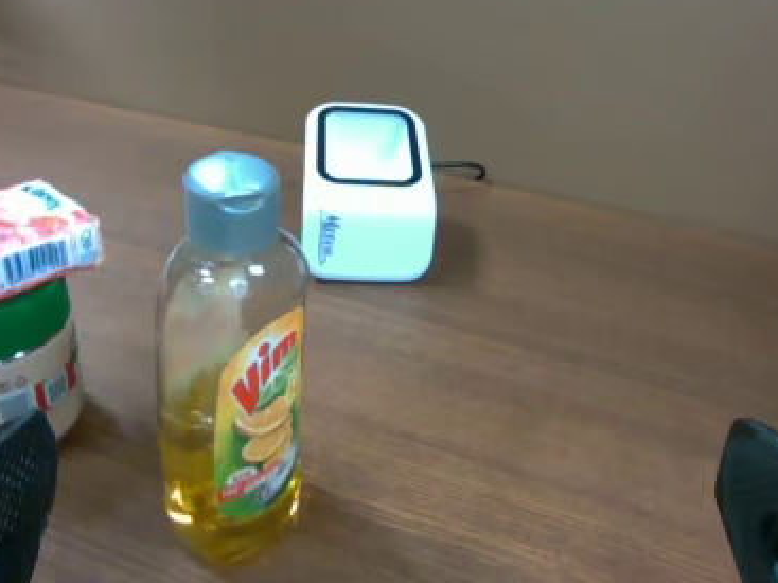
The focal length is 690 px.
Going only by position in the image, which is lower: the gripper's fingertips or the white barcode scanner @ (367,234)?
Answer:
the gripper's fingertips
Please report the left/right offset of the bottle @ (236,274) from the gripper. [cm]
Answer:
left 5.1
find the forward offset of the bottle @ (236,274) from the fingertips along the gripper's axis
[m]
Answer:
0.126
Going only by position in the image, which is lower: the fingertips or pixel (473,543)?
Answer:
pixel (473,543)
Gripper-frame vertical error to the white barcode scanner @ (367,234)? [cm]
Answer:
down 13.9
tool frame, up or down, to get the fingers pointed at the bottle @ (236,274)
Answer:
down
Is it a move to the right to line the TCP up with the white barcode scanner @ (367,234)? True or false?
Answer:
false
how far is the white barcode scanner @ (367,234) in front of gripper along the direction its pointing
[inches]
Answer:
13.1
